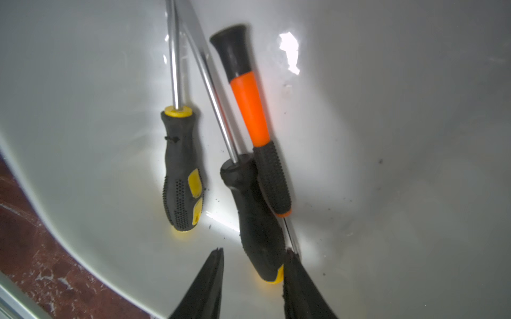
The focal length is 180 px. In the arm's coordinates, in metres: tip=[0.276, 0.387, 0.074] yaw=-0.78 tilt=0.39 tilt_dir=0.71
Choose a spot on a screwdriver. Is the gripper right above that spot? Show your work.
Screwdriver: at (254, 215)
Where the gripper would land: (251, 239)
Offset right in the image ~ 0.002 m
Offset up in the image ~ 0.016 m
Image right, in the arm's axes = (cos(yaw), sin(yaw)) = (cos(-0.78), sin(-0.78)) = (0.711, -0.703)
Image up, in the arm's axes = (-sin(yaw), cos(yaw)) = (0.703, 0.711)
Move = offset right * image right + offset up * image up = 0.002 * (0.711, -0.703) + 0.016 * (0.703, 0.711) = (0.013, 0.010) m
Target = tip + move = (0.276, 0.387) + (0.013, 0.010) = (0.289, 0.397) m
Distance to move = sqrt(0.013**2 + 0.010**2) = 0.016 m
Lined up (within 0.02 m)? 0.016 < 0.02, so yes
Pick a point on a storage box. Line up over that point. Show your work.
Storage box: at (82, 82)
Where the gripper would land: (251, 239)
Offset right in the image ~ -0.076 m
Offset up in the image ~ 0.082 m
Image right, in the arm's axes = (cos(yaw), sin(yaw)) = (cos(-0.78), sin(-0.78)) = (0.711, -0.703)
Image up, in the arm's axes = (-sin(yaw), cos(yaw)) = (0.703, 0.711)
Move = offset right * image right + offset up * image up = -0.076 * (0.711, -0.703) + 0.082 * (0.703, 0.711) = (0.004, 0.112) m
Target = tip + move = (0.276, 0.387) + (0.004, 0.112) = (0.280, 0.499) m
Distance to move = sqrt(0.004**2 + 0.112**2) = 0.112 m
Lined up before moving (within 0.02 m)? 0.112 >= 0.02, so no
